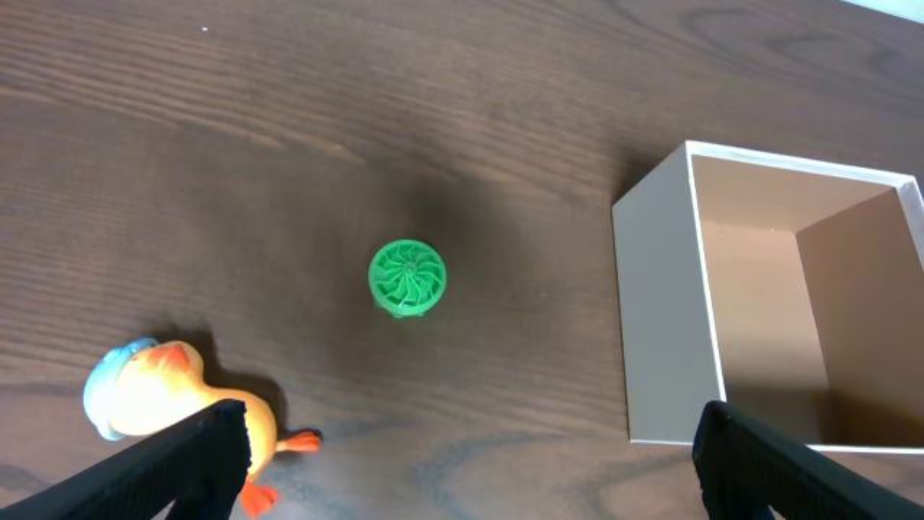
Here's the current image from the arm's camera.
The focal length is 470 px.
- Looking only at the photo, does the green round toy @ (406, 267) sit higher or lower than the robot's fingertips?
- The green round toy @ (406, 267) is higher in the photo.
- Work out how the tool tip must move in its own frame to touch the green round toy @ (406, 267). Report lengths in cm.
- Shift 3.9 cm left, 6.8 cm down and 20.4 cm forward.
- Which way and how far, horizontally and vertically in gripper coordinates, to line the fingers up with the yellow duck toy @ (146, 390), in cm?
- To center the yellow duck toy @ (146, 390) on the tool axis, the gripper moves 16.7 cm left and 9.7 cm down.
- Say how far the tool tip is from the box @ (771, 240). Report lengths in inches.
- About 16.7 in from the box @ (771, 240).
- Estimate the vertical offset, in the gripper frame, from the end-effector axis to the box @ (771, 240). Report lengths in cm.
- The up/down move of the end effector in its own frame that lines it up with the box @ (771, 240) is 9.5 cm down.
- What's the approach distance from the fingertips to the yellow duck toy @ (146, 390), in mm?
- I'd say 118 mm.
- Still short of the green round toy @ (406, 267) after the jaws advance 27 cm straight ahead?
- No
